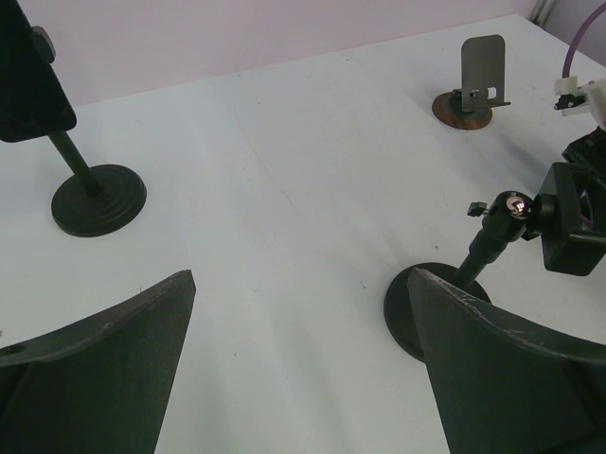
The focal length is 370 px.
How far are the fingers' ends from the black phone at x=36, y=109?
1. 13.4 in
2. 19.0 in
1.
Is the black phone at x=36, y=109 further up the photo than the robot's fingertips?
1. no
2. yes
2.
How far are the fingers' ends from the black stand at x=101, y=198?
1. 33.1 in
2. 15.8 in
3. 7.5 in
2.
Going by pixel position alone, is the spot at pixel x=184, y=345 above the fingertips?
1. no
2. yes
1.
